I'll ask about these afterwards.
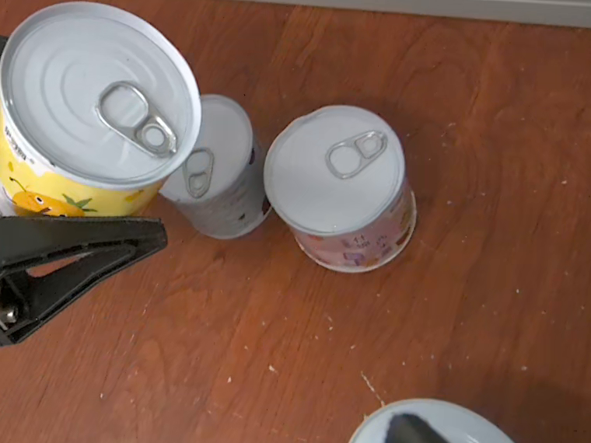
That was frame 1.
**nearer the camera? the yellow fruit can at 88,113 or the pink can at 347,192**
The yellow fruit can

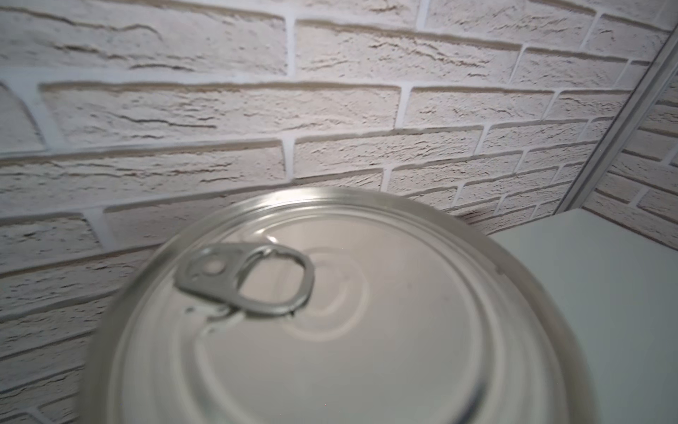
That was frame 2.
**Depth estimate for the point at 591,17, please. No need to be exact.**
33 cm

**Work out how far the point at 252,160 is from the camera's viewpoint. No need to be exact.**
24 cm

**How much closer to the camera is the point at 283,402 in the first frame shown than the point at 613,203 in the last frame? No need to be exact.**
22 cm

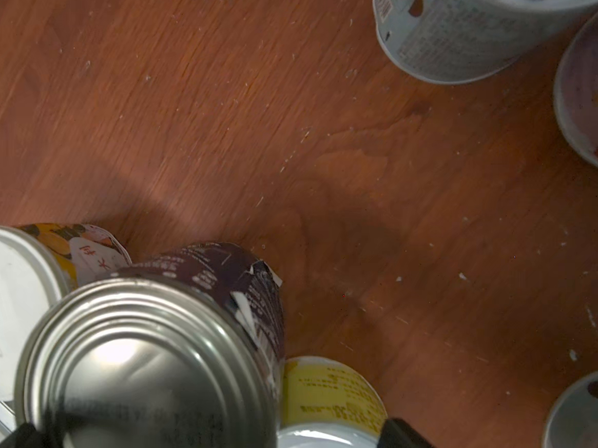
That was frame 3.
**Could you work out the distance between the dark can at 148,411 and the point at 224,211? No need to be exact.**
12 cm

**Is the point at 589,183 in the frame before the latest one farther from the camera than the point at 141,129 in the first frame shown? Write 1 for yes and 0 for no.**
1

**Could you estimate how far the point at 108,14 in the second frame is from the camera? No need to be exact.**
15 cm

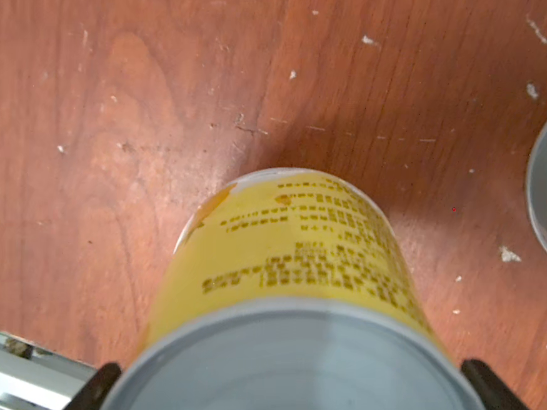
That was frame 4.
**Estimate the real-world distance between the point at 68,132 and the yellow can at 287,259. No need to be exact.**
12 cm

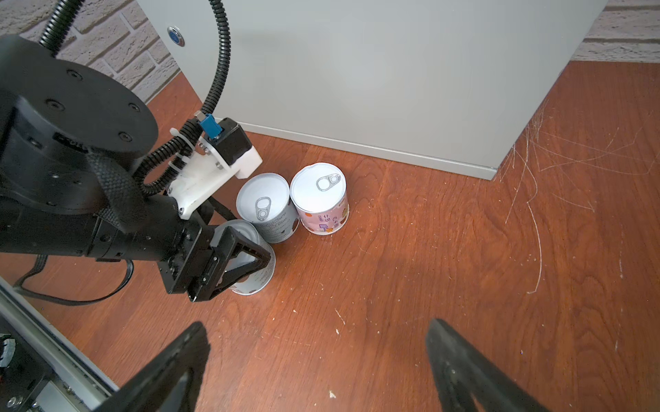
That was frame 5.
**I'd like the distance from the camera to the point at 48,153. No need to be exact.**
10 cm

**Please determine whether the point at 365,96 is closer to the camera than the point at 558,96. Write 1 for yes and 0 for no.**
1

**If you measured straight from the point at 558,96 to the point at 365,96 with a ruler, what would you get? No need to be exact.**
34 cm

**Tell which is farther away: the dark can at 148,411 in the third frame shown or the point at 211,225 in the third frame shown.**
The point at 211,225 in the third frame shown

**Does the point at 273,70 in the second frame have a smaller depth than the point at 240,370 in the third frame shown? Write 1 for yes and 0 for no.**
0

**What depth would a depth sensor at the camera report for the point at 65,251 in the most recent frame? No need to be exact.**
15 cm

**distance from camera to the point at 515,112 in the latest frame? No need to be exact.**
25 cm

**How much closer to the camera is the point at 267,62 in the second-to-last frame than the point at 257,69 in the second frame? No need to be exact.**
6 cm

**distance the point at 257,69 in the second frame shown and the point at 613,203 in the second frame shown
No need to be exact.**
80 cm

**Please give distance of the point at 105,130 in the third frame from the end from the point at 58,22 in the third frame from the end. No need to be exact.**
7 cm

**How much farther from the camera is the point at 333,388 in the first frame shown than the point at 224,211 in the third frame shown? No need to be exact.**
15 cm

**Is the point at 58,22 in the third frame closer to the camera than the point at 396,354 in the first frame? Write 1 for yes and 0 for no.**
1

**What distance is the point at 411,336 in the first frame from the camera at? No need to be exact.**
33 cm

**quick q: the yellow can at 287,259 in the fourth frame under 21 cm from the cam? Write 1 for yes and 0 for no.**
1

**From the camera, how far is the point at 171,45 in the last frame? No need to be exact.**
39 cm

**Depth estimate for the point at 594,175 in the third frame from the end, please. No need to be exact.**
19 cm

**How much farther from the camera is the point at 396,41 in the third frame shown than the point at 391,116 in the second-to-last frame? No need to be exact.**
3 cm

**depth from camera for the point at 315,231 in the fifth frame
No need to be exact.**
33 cm

